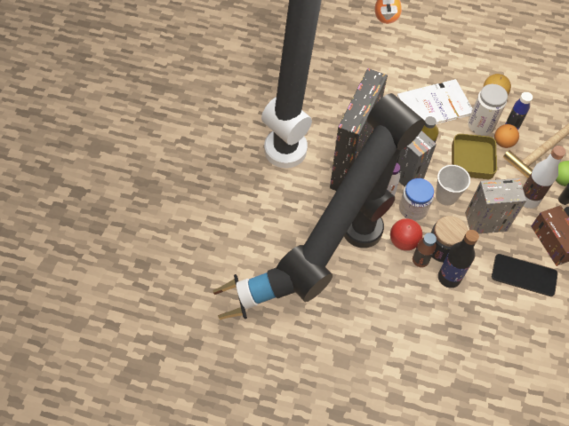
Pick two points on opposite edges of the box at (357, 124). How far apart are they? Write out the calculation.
True size ≈ 30.0 cm
Edge pixels: (331, 178), (383, 74)
Size in pixels = sqrt((383 - 331)^2 + (178 - 74)^2) = 116 px
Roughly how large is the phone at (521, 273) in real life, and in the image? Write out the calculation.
True size ≈ 15.9 cm
Edge pixels: (493, 266), (555, 283)
Size in pixels = sqrt((555 - 493)^2 + (283 - 266)^2) = 64 px
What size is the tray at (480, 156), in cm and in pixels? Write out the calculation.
True size ≈ 12.5 cm
Edge pixels: (452, 156), (496, 156)
Size in pixels = 496 - 452 = 44 px
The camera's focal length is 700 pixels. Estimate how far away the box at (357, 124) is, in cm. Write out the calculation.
Distance from the camera = focal length * true size / size in pixels = 700 * 30.0 / 116 = 181.0 cm
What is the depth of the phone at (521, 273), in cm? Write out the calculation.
Distance from the camera = focal length * true size / size in pixels = 700 * 15.9 / 64 = 173.9 cm
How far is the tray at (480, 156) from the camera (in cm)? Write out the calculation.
Distance from the camera = focal length * true size / size in pixels = 700 * 12.5 / 44 = 198.9 cm
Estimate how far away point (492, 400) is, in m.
1.627
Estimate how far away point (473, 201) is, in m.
1.797
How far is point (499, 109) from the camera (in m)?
1.890
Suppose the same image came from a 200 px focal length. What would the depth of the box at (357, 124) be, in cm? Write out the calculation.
Distance from the camera = focal length * true size / size in pixels = 200 * 30.0 / 116 = 51.7 cm
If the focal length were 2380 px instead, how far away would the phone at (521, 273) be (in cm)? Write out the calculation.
Distance from the camera = focal length * true size / size in pixels = 2380 * 15.9 / 64 = 591.3 cm
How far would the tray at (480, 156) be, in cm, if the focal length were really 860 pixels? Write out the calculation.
Distance from the camera = focal length * true size / size in pixels = 860 * 12.5 / 44 = 244.3 cm
